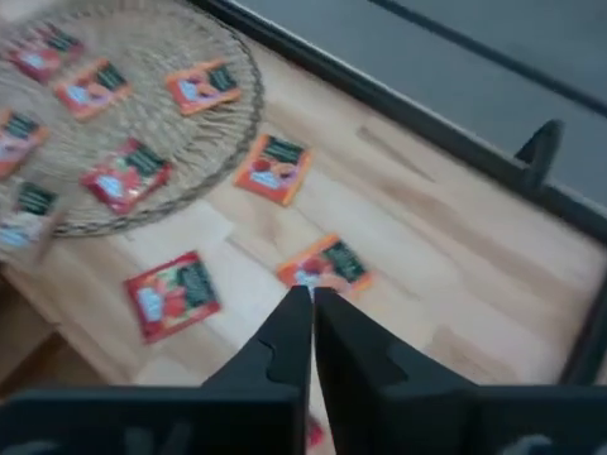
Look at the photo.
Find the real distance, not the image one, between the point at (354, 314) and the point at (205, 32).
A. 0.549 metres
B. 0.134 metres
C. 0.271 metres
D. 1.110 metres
A
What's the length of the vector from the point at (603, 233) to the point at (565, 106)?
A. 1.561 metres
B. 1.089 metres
A
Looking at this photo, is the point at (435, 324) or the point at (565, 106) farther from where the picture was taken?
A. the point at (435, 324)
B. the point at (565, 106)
B
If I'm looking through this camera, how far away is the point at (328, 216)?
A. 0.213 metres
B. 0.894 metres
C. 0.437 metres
C
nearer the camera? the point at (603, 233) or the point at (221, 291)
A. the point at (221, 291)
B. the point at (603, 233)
A
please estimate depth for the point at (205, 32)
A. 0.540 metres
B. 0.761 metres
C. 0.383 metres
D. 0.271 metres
A
